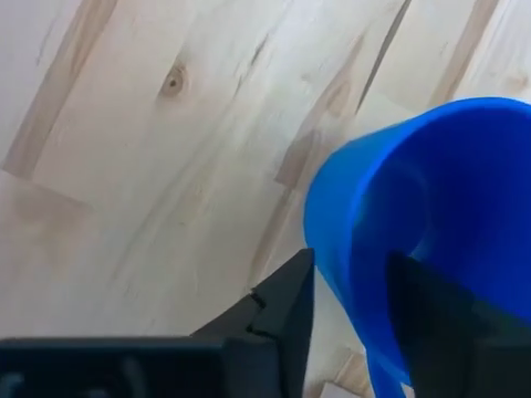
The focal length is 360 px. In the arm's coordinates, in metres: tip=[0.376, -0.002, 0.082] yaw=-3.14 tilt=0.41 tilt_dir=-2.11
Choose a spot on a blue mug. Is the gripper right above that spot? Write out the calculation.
Blue mug: at (467, 188)
Going straight down, the gripper lands at: (310, 241)
Error right in the image: about 0.064 m
Error up in the image: about 0.025 m
Image right, in the arm's axes = (cos(yaw), sin(yaw)) = (cos(-3.14), sin(-3.14)) = (-1.000, -0.002)
Image up, in the arm's axes = (-sin(yaw), cos(yaw)) = (0.002, -1.000)
Move = error right * image right + error up * image up = 0.064 * (-1.000, -0.002) + 0.025 * (0.002, -1.000) = (-0.064, -0.025) m
Goal = tip + move = (0.376, -0.002) + (-0.064, -0.025) = (0.312, -0.027) m
Length of the move = sqrt((-0.064)^2 + (-0.025)^2) = 0.069 m
Lined up (within 0.02 m)? 0.069 >= 0.02, so no
